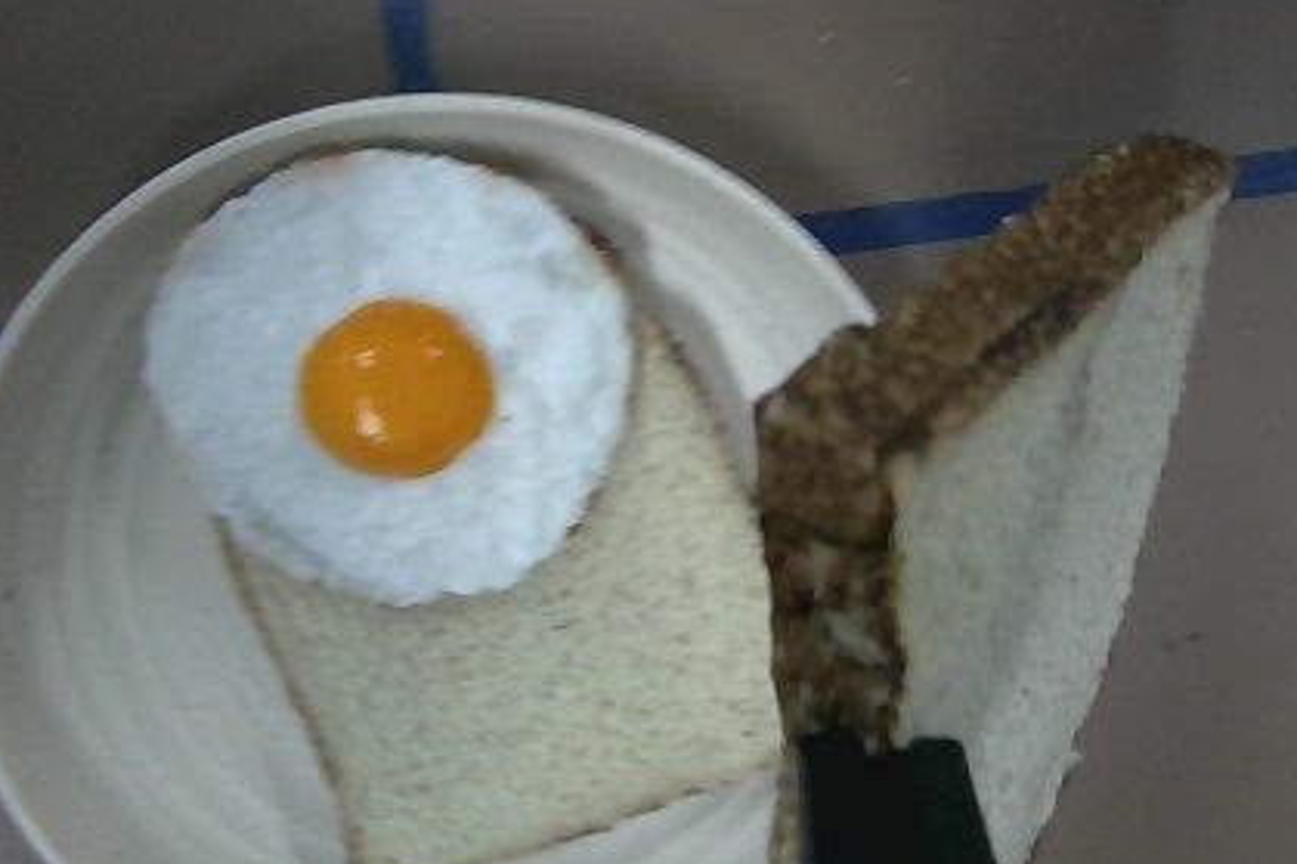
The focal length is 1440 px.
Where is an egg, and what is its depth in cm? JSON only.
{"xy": [388, 342], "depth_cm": 27.4}
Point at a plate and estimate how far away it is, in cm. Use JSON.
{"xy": [134, 729], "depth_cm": 29.9}
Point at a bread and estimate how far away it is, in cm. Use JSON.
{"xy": [961, 456], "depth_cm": 15.6}
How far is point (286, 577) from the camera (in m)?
0.289
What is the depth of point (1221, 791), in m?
0.349
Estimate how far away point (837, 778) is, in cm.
14.6
